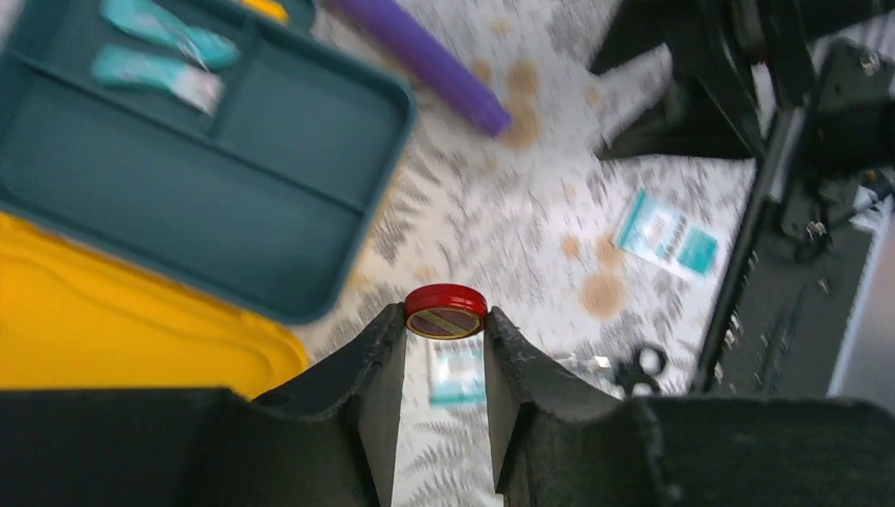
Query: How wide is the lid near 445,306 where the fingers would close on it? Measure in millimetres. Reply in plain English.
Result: About 24 mm, judging by the image.
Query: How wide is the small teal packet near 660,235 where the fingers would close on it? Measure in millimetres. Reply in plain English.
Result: About 55 mm, judging by the image.
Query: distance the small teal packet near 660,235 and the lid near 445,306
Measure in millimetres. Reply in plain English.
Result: My estimate is 354 mm.
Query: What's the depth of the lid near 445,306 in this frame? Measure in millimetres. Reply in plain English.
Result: Close to 127 mm.
